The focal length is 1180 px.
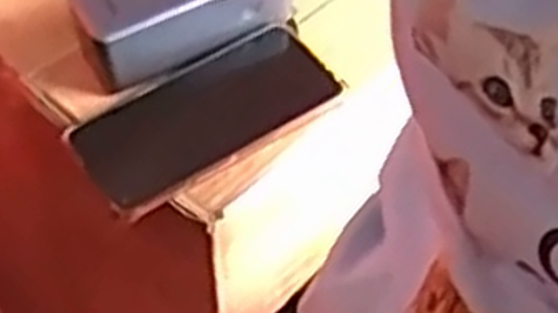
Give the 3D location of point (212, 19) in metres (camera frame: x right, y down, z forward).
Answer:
(-0.040, -0.083, 0.709)

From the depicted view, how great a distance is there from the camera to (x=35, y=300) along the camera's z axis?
1095 mm

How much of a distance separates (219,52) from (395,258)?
341mm

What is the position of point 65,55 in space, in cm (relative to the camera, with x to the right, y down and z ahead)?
(-13.5, -6.4, 74.0)

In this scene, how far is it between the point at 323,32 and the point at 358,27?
2.5 cm

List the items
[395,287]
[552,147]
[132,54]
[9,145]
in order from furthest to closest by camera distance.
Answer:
[9,145] → [132,54] → [395,287] → [552,147]

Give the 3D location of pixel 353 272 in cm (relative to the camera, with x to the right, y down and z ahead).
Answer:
(2.7, 4.1, 42.6)

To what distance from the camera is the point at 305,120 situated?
692mm

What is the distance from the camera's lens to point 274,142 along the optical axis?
68.4 centimetres

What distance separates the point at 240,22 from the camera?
723mm

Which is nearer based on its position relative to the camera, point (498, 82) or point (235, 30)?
point (498, 82)

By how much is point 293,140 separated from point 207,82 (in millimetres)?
78

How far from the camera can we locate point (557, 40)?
0.853ft

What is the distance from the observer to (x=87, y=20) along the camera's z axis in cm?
69.1

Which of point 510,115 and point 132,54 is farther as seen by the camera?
point 132,54

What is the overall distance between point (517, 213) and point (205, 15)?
43.1 centimetres

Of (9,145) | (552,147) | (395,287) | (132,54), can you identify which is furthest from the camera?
(9,145)

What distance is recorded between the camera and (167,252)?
0.76 m

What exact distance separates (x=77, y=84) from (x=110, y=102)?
1.06 inches

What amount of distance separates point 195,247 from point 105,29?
14.8cm

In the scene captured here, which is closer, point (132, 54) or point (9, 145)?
point (132, 54)

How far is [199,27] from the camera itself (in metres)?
0.71

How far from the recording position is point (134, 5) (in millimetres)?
696
